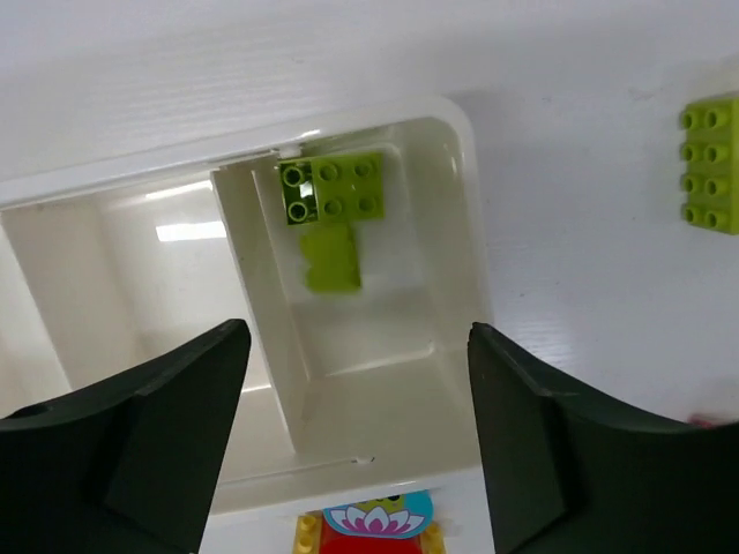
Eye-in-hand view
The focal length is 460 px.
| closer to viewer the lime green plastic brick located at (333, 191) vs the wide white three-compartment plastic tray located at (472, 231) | the wide white three-compartment plastic tray |
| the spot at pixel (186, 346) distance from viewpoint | 11.7 centimetres |
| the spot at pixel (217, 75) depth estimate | 22.0 centimetres |
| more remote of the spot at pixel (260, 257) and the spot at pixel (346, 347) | the spot at pixel (346, 347) |
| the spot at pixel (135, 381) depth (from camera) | 9.3 centimetres |
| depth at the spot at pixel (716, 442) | 4.2 centimetres |
